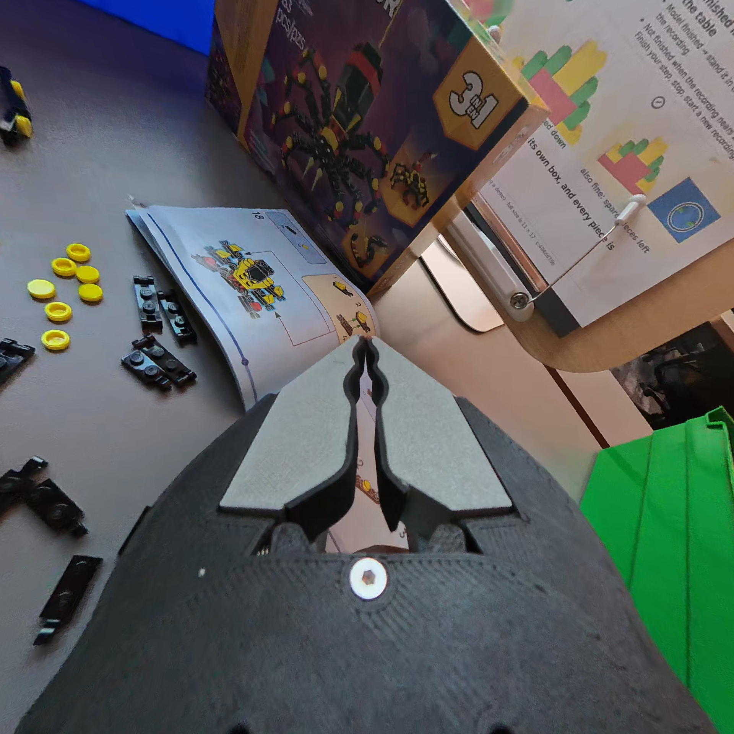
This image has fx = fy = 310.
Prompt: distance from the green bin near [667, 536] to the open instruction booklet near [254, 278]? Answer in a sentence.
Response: The green bin near [667, 536] and the open instruction booklet near [254, 278] sit about 11.2 inches from each other.

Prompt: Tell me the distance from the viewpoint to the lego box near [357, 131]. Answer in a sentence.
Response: The lego box near [357, 131] lies at roughly 7.0 inches from the camera.

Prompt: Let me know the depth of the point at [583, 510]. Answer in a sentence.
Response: In this image, the depth of the point at [583, 510] is roughly 10.1 inches.

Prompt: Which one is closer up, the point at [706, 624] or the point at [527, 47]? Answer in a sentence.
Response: Comparing how far the point at [706, 624] and the point at [527, 47] are from the camera, the nearer is the point at [706, 624].

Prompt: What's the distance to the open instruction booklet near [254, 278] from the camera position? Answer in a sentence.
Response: The open instruction booklet near [254, 278] lies at roughly 6.7 inches from the camera.

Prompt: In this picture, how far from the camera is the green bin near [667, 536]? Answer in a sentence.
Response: Along the camera's viewing axis, the green bin near [667, 536] is 7.2 inches out.

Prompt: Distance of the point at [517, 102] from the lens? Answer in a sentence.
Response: From the lens, the point at [517, 102] is about 5.2 inches away.

